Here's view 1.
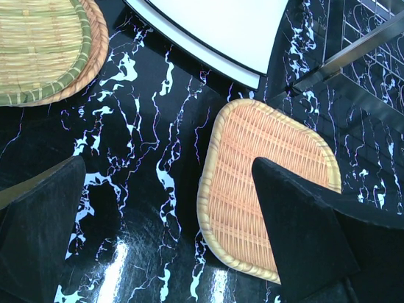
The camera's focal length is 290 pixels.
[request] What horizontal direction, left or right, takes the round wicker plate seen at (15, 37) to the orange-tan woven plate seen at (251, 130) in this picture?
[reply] right
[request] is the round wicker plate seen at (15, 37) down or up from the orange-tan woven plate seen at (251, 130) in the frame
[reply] up
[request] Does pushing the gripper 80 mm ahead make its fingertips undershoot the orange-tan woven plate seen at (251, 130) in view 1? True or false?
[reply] true
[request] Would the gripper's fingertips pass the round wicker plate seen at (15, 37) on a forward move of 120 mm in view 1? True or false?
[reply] false
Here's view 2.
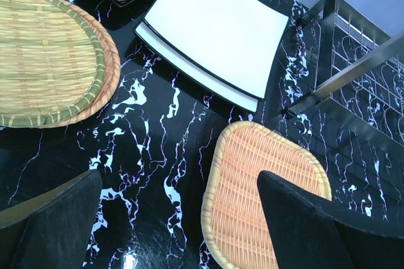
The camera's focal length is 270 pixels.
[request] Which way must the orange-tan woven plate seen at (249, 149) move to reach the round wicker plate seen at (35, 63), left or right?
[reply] left
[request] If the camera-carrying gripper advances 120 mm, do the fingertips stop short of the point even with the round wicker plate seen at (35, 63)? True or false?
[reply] true
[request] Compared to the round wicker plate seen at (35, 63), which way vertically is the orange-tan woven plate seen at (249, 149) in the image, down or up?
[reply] down
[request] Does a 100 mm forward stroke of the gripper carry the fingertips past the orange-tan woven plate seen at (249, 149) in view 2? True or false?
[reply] false
